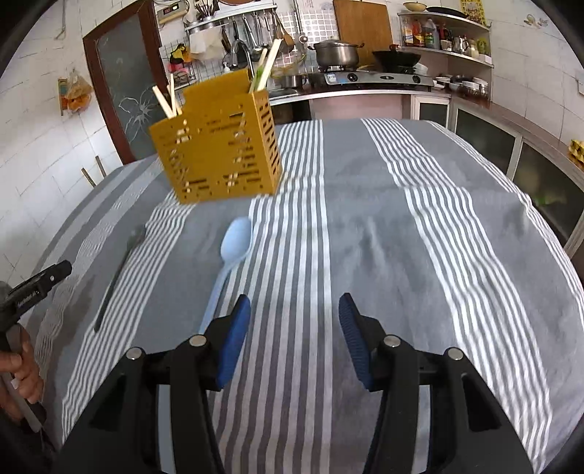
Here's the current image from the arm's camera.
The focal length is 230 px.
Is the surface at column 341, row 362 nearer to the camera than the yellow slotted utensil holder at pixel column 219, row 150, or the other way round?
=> the surface at column 341, row 362
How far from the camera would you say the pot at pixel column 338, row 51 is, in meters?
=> about 0.862 meters
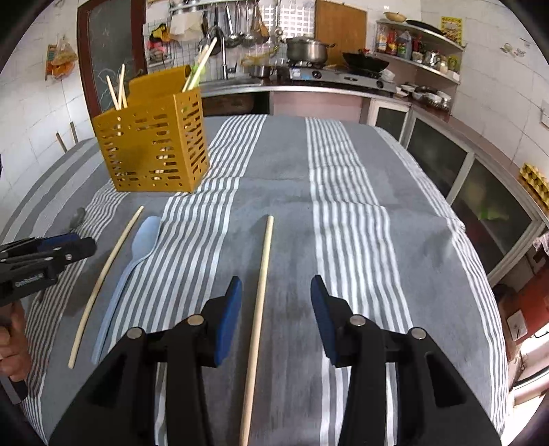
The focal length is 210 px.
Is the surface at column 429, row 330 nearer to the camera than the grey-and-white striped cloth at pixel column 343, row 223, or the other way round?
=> the surface at column 429, row 330
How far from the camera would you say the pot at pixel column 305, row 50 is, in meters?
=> about 0.858 meters
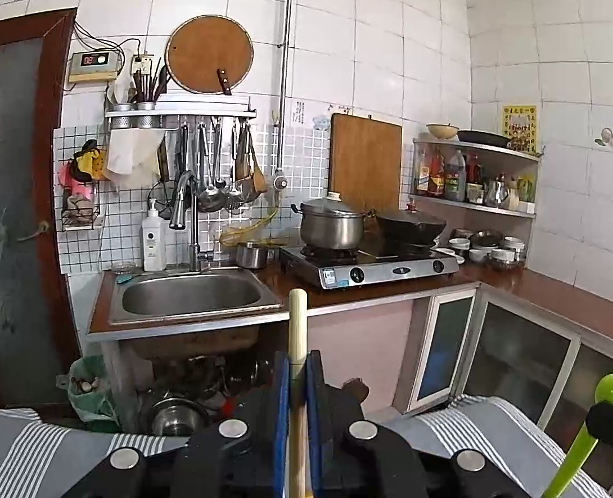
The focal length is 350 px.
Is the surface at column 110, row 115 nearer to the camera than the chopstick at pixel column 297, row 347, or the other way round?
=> the chopstick at pixel column 297, row 347
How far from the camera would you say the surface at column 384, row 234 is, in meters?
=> about 1.522 meters
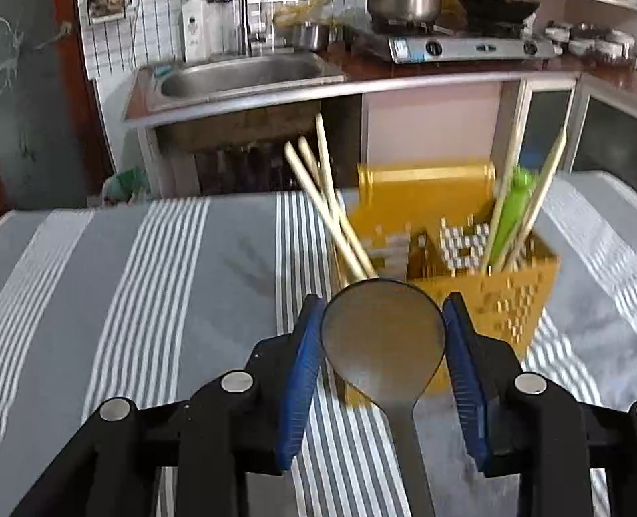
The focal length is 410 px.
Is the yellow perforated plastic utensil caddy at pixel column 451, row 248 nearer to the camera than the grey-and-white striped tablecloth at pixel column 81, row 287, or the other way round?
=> the yellow perforated plastic utensil caddy
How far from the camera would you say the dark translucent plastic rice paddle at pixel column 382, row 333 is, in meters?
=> about 0.119 meters
